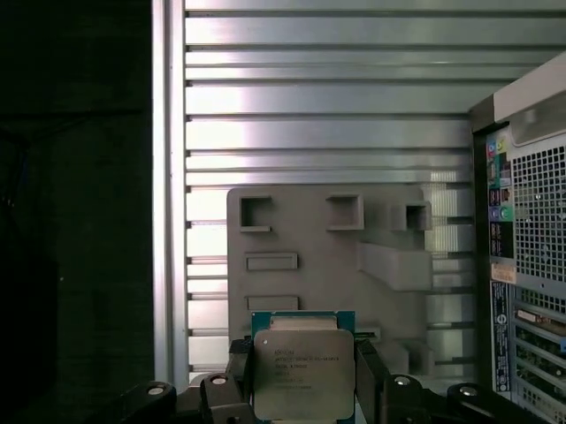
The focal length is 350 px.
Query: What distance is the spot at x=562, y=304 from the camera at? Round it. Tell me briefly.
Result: Looks like 29 cm.
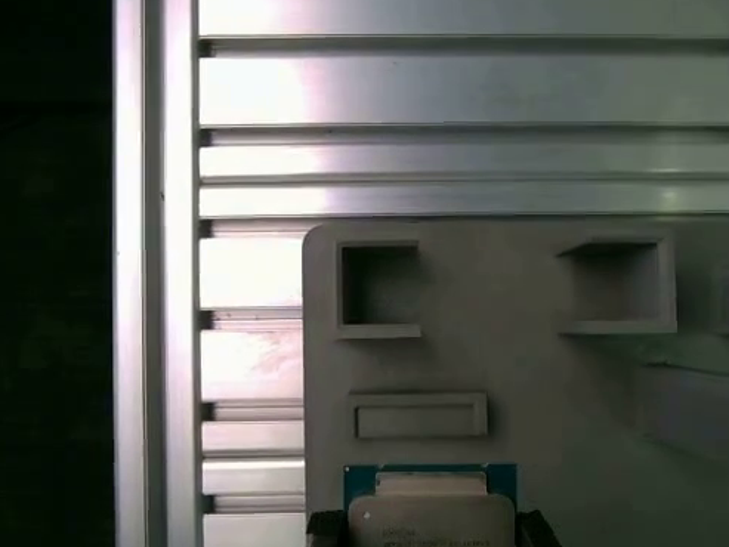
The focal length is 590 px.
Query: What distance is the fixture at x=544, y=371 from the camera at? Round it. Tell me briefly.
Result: Looks like 25 cm.
